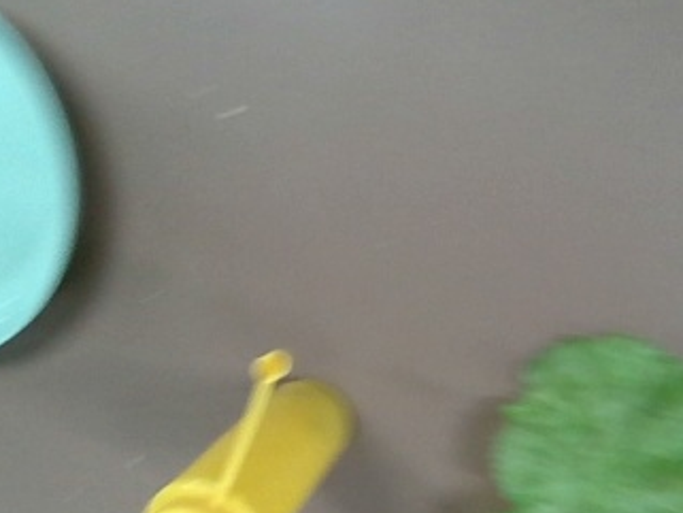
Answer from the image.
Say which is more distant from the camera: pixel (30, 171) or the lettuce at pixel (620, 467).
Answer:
pixel (30, 171)
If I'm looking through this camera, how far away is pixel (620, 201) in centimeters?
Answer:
37.9 cm
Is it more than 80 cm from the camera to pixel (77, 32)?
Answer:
no
